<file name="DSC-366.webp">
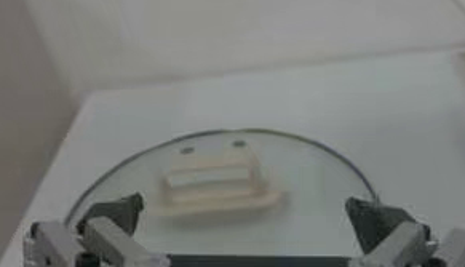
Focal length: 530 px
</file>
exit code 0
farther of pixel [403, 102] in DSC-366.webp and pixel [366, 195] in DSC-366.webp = pixel [403, 102] in DSC-366.webp
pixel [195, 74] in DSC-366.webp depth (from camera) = 70.6 cm
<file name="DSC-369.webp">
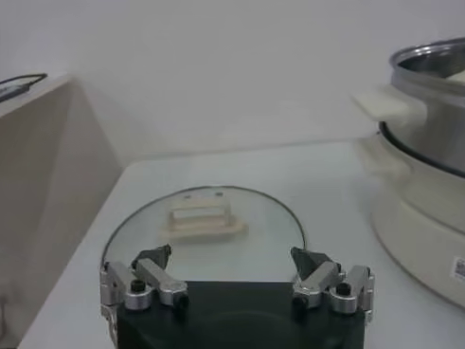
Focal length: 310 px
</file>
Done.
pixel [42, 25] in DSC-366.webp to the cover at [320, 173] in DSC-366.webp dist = 41.8 cm
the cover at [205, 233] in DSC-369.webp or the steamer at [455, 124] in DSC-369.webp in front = the steamer
